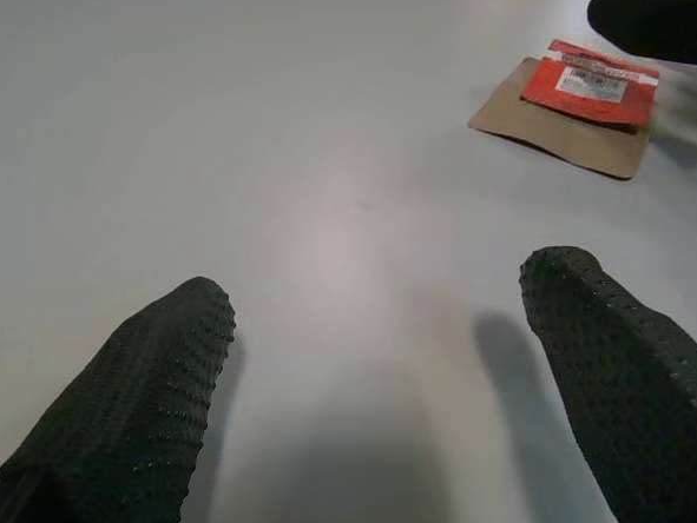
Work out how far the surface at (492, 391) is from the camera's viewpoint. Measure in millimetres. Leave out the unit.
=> 119
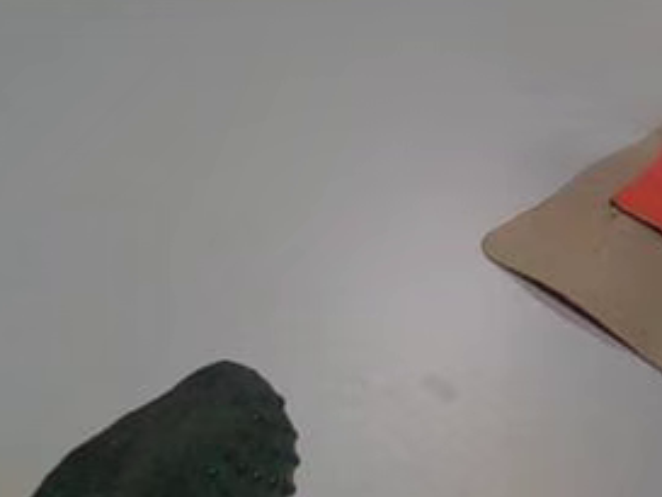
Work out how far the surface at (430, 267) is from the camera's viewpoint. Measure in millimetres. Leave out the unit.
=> 191
